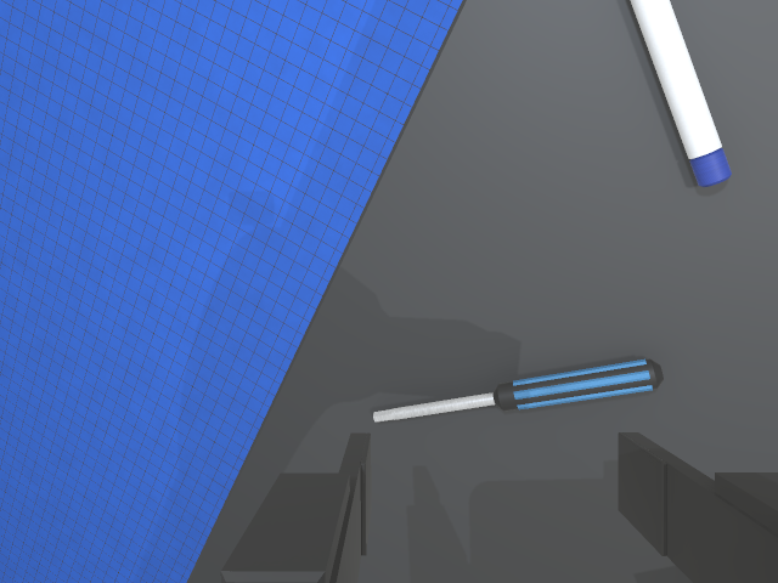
what correction lines the end effector up with the screwdriver? horizontal and vertical
Answer:
1.4 in right / 0.3 in up.
Would a 1 in advance of the TCP along its approach vector fall short of the surface at <512, 43>?
Answer:
Yep.
Hey, is the hand aimed at the surface at <558, 509> to within about 1 in?
Answer:
Nope.
Give me the fingertip distance to the marker.
Answer:
About 5.8 in.
Lateral shift needed to align the end effector with the surface at <434, 63>?
Answer:
0.5 in left.
Tell me the sideways distance I'd have to cover to line up with the surface at <512, 43>.
Answer:
0.7 in right.
